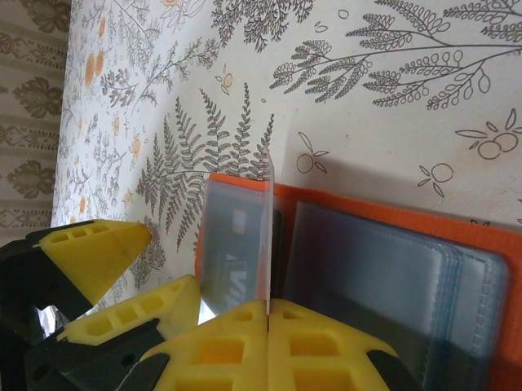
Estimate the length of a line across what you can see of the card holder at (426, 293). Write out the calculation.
Actual size ≈ 6.7 cm
Opposite edges: (287, 273), (496, 331)
Apparent size = √((496 − 287)² + (331 − 273)²) = 217 px
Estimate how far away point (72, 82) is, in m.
0.450
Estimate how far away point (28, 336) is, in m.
0.150
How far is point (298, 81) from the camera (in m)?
0.134
